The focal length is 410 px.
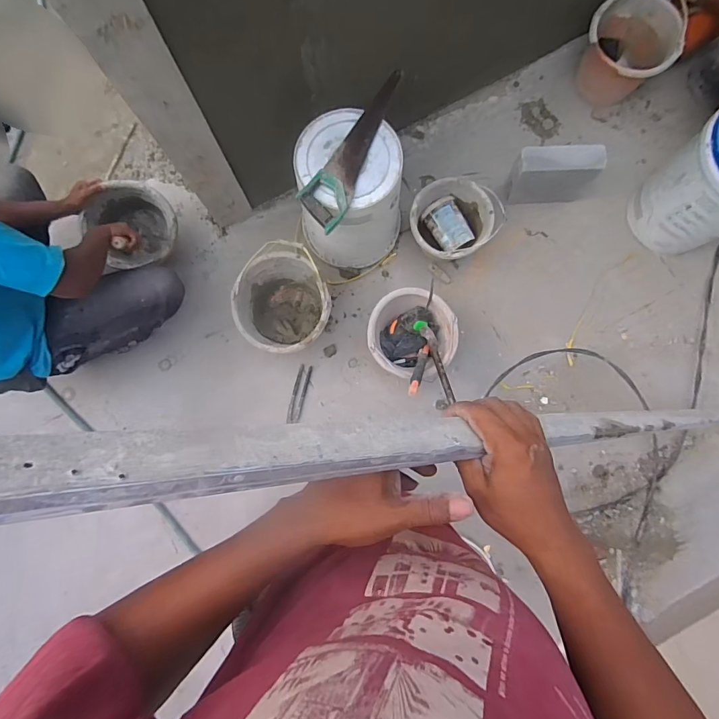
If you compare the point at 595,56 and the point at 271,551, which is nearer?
the point at 271,551

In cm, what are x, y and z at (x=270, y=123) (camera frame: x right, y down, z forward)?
(-24.1, -63.6, 111.2)

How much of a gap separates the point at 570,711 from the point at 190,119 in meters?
1.122

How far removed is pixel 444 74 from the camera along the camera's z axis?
1261 millimetres

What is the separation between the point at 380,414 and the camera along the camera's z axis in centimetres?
126.9

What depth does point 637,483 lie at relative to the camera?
4.074 feet

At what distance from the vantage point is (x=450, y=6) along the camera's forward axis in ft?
3.638

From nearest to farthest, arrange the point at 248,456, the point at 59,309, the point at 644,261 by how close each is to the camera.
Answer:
1. the point at 248,456
2. the point at 59,309
3. the point at 644,261

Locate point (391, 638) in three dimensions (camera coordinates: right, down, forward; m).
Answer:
(0.018, 0.158, 0.232)

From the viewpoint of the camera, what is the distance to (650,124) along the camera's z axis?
1.350 meters

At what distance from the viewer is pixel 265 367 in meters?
1.270

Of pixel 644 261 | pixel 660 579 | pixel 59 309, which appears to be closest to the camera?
pixel 59 309

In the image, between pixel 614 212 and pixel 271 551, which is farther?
pixel 614 212

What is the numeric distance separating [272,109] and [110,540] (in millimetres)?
1314

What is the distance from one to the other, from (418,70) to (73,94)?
1132 millimetres

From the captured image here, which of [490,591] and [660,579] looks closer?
[490,591]

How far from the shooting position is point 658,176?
1247mm

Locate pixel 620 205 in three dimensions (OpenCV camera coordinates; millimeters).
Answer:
(814, -481, 1292)

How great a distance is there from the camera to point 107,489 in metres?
0.175

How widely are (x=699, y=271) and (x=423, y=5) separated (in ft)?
3.701

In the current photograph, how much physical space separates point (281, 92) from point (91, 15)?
451mm

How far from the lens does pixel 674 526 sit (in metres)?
1.228

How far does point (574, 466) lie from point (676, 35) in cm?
132.1
